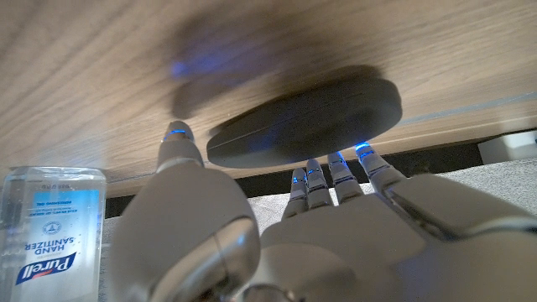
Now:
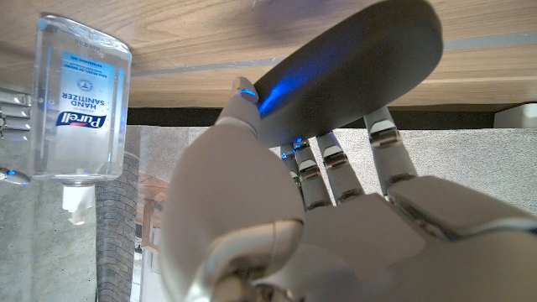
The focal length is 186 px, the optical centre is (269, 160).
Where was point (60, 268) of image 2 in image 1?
out of view
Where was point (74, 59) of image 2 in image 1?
[40, 205]
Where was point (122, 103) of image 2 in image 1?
[97, 228]
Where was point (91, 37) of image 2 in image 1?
[61, 176]
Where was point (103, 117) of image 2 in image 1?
[73, 255]
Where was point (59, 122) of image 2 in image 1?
[19, 280]
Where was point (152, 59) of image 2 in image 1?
[128, 172]
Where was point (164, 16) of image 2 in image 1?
[126, 151]
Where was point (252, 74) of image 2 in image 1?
hidden
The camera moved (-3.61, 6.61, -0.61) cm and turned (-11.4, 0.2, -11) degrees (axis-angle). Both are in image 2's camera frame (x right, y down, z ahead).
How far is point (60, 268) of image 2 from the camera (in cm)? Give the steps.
In image 1: out of view, so can't triangulate
Depth ~ 76.6 cm
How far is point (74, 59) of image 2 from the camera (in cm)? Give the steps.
In image 1: (40, 205)
Lens distortion: small, but non-square pixels can throw off triangulation
Depth ~ 23.4 cm
